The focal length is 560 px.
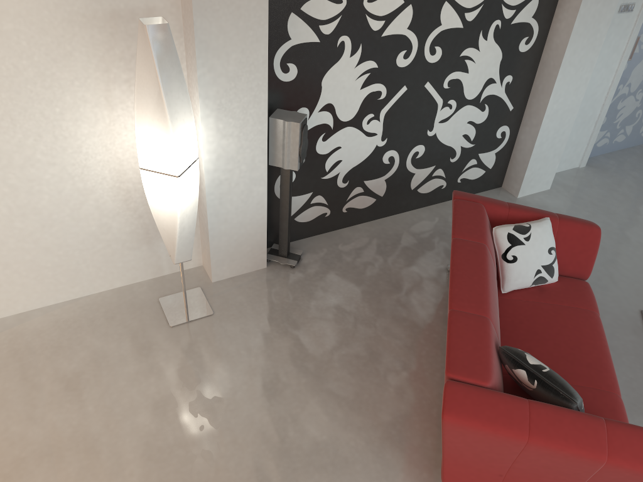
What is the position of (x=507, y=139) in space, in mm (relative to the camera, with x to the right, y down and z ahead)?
(1576, -858, 4713)

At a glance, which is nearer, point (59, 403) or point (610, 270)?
point (59, 403)

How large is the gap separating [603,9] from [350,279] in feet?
8.88

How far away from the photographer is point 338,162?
13.0ft

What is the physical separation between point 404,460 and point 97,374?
5.69 ft

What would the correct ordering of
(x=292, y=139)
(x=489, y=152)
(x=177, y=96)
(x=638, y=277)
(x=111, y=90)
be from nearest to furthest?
1. (x=177, y=96)
2. (x=111, y=90)
3. (x=292, y=139)
4. (x=638, y=277)
5. (x=489, y=152)

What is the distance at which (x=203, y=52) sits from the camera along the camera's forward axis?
112 inches

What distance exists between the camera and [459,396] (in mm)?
2257

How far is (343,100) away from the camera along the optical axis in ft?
12.1

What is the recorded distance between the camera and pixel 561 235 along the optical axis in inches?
134

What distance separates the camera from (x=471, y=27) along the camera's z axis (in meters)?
3.84

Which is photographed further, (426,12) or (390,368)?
(426,12)

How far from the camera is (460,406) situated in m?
2.23

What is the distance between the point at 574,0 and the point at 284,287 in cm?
290

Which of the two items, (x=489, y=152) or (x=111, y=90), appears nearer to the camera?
(x=111, y=90)

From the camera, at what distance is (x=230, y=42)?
290cm

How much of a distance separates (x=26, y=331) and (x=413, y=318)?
2379 millimetres

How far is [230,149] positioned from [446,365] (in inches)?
68.8

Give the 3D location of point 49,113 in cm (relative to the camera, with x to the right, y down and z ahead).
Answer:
(-140, -66, 286)

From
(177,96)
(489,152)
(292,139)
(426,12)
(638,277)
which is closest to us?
(177,96)

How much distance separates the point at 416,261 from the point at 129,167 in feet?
6.87

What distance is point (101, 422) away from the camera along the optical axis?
287 centimetres

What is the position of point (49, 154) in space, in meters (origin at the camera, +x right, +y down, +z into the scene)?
(-1.45, -0.46, 2.98)
